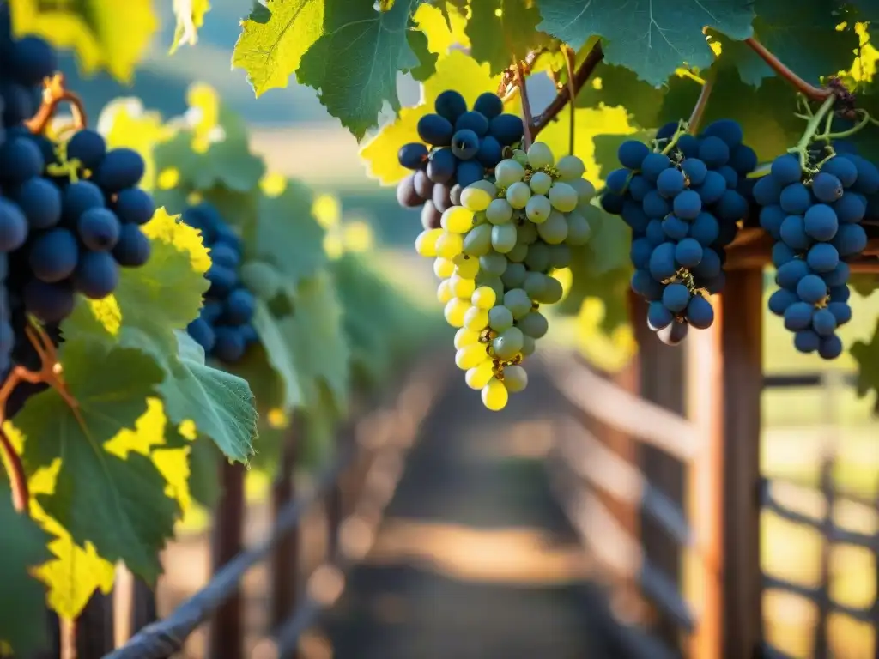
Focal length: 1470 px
**Question:** Seen from the camera, which is farther off, the green grape leaf at (87, 462) or the yellow grape leaf at (409, 117)?
**Answer:** the yellow grape leaf

**Question:** Seen from the camera, which is farther off, the spot at pixel (658, 280) or the spot at pixel (869, 367)?
**Answer:** the spot at pixel (869, 367)

**Question:** How far into the scene is the dark blue grape bunch at (681, 218), counting from the camera?
**Answer:** 36.5 in

**Question:** Please report the distance between the lens and the pale yellow-green grape bunch at (507, 263).
**Answer:** 36.3 in

**Question:** If I'm looking through this camera, how far away is the spot at pixel (830, 291)?
**Answer:** 36.5 in

**Question:** i need the depth for the spot at pixel (486, 329)
**Answer:** 35.8 in

**Question:** If you stretched a string from the yellow grape leaf at (409, 117) straight to the dark blue grape bunch at (681, 218), how long would it be?
**Answer:** 8.9 in

